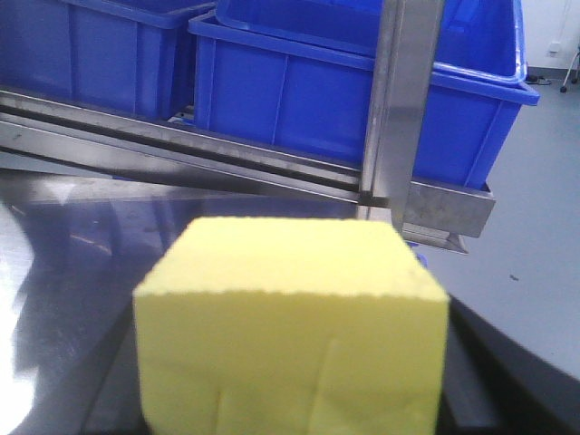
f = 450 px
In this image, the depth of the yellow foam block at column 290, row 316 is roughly 7.5 centimetres.
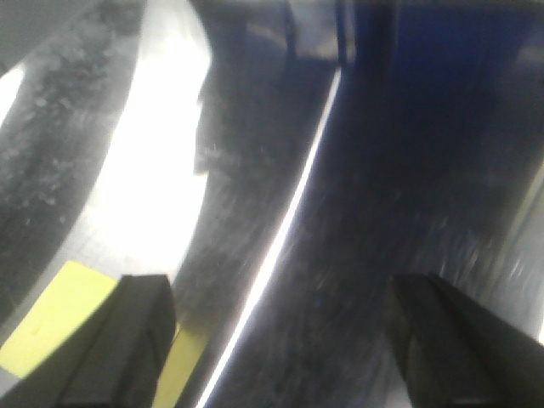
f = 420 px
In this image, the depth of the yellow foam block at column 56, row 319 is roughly 21.9 centimetres.
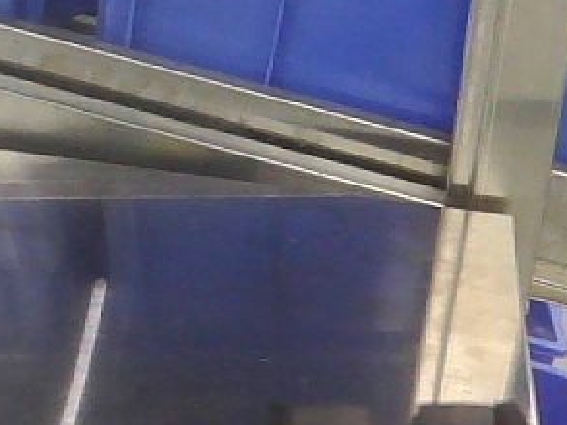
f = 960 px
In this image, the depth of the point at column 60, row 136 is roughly 65.3 centimetres.
